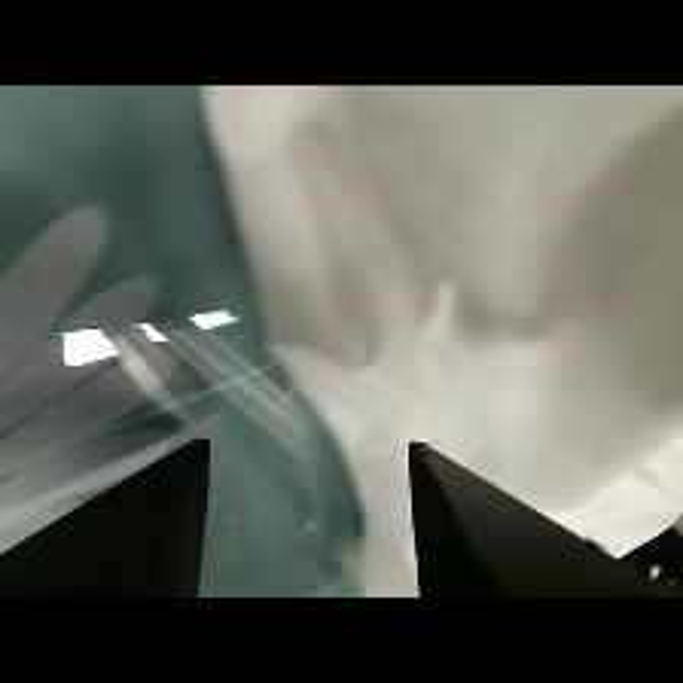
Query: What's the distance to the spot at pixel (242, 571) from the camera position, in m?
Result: 0.225 m
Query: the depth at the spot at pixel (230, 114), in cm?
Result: 14.8 cm
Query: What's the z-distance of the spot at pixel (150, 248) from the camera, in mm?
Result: 150 mm
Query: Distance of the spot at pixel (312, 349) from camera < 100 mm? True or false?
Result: False
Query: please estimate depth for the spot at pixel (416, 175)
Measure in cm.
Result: 19.3 cm
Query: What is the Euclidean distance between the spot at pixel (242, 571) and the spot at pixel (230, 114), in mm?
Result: 139 mm
